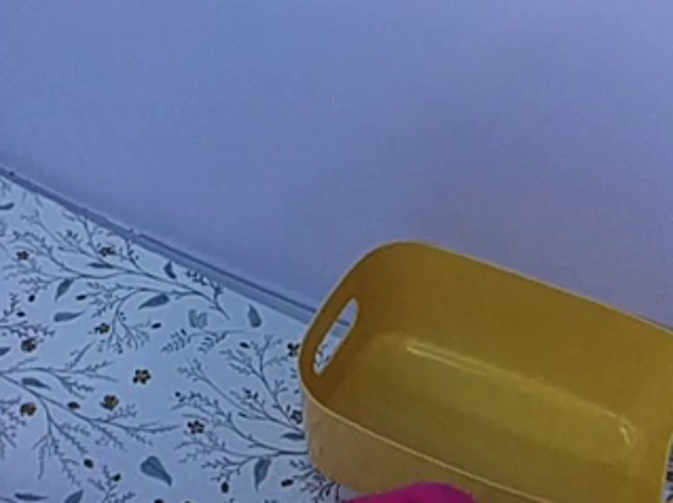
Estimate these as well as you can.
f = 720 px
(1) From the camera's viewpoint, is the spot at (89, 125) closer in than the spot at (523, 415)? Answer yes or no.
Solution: No.
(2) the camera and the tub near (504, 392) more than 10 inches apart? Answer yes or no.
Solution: Yes.
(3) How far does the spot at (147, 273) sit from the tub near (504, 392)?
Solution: Best guess: 14.7 inches.
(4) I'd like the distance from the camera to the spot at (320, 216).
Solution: About 25.9 inches.
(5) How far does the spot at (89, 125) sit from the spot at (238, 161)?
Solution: About 7.5 inches, straight-line.
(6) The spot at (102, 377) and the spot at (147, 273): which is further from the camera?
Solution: Farther: the spot at (147, 273)
